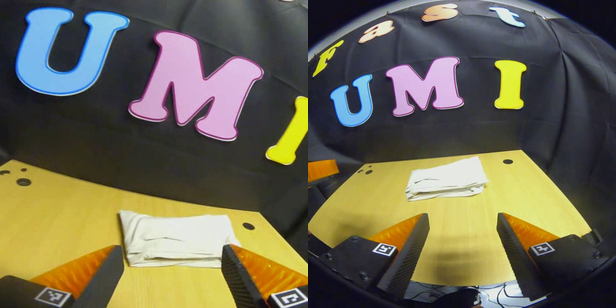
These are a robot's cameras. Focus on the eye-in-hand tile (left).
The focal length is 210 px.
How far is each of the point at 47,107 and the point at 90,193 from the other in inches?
14.18

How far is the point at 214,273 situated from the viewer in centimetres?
43.9

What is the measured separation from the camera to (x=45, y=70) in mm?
512

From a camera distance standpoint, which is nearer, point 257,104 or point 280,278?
point 280,278

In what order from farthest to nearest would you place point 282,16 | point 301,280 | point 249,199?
1. point 249,199
2. point 282,16
3. point 301,280

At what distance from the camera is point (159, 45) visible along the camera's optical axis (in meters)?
0.51

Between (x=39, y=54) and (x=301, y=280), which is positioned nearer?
(x=301, y=280)

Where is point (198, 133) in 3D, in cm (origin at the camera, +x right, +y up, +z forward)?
(13.7, 7.1, 63.1)

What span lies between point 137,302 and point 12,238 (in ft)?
1.07

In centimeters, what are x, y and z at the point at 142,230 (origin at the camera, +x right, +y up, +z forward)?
(-3.7, -24.3, 55.2)

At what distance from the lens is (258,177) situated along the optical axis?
722 mm

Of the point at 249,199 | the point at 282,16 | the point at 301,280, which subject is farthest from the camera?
the point at 249,199

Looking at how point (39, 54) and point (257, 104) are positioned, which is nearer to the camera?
point (39, 54)

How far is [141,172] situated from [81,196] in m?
0.23

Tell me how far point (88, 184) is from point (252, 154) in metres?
0.61

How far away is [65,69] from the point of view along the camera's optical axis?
520mm

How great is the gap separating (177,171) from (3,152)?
0.69m

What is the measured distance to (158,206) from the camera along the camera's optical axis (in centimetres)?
72.4

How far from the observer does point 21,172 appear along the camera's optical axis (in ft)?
2.22

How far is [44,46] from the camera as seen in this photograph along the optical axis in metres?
0.48

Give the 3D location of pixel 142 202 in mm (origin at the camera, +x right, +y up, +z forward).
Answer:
(-44, -196, 729)

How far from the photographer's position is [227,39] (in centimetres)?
49.8

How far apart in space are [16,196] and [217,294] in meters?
0.64
